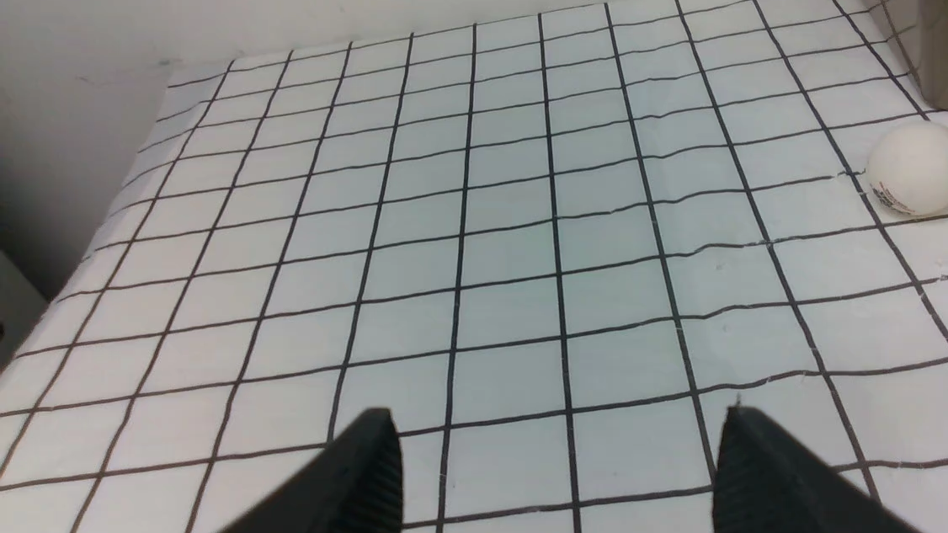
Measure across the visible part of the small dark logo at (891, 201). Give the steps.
True size ≈ 1.8 cm
Endpoints: (873, 185), (905, 213)
Size in the image = √((905 − 873)² + (213 − 185)²) = 43 px
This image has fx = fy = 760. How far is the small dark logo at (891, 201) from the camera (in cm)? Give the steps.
Depth = focal length × true size / size in the image = 760 × 1.8 / 43 = 31.8 cm
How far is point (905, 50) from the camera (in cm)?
40.5
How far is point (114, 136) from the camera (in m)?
0.656
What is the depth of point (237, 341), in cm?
35.6
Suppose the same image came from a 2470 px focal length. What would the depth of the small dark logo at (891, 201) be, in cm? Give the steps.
Depth = focal length × true size / size in the image = 2470 × 1.8 / 43 = 103.4 cm
